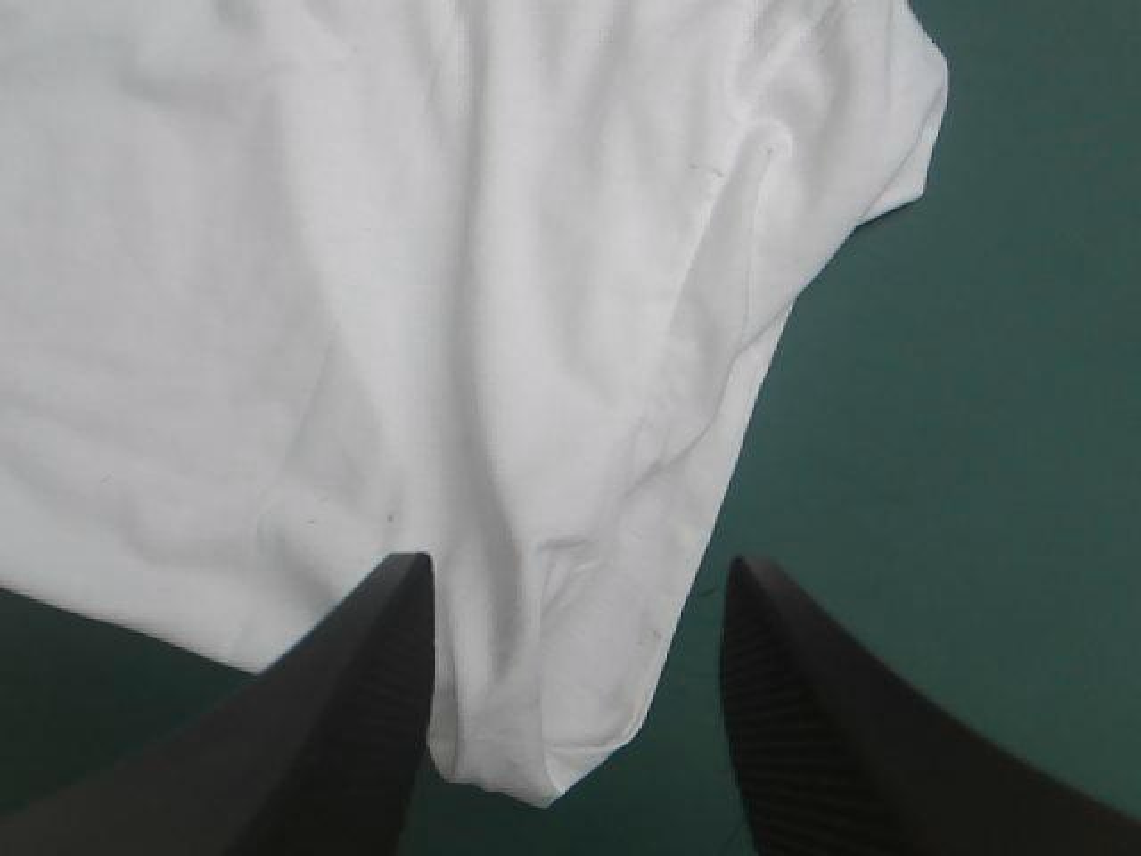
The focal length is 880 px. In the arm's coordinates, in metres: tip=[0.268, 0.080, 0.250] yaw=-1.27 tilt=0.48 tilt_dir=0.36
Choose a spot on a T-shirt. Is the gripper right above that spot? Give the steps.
T-shirt: at (375, 277)
Going straight down, the gripper lands at: (585, 549)
Error right in the picture ≈ -0.071 m
Error up in the picture ≈ 0.087 m
Picture right, in the arm's axes = (cos(yaw), sin(yaw)) = (cos(-1.27), sin(-1.27)) = (0.296, -0.955)
Picture up, in the arm's axes = (-sin(yaw), cos(yaw)) = (0.955, 0.296)
Move = error right × picture right + error up × picture up = -0.071 × (0.296, -0.955) + 0.087 × (0.955, 0.296) = (0.062, 0.094) m
New position = tip + move = (0.268, 0.080) + (0.062, 0.094) = (0.330, 0.174) m
Length of the move = √(0.062² + 0.094²) = 0.113 m
Lined up (within 0.02 m)? 0.113 ≥ 0.02, so no
